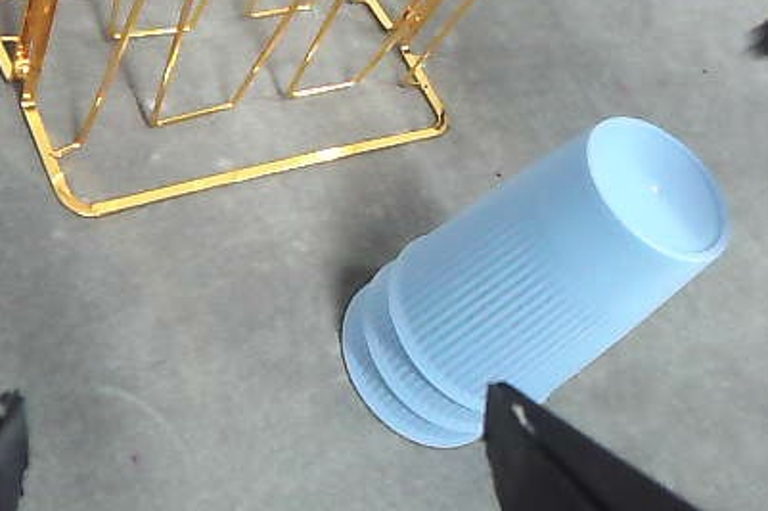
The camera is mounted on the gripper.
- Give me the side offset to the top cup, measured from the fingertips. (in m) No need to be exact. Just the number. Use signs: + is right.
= +0.11
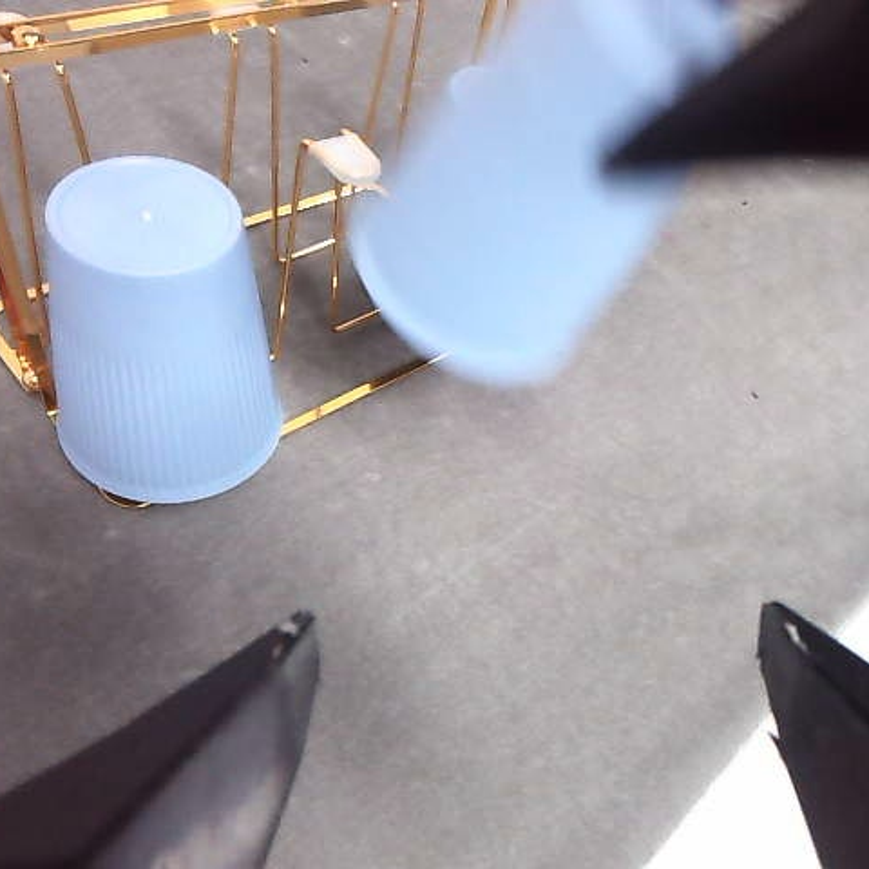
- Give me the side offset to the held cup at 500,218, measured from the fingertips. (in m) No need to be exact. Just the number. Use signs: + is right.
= -0.01
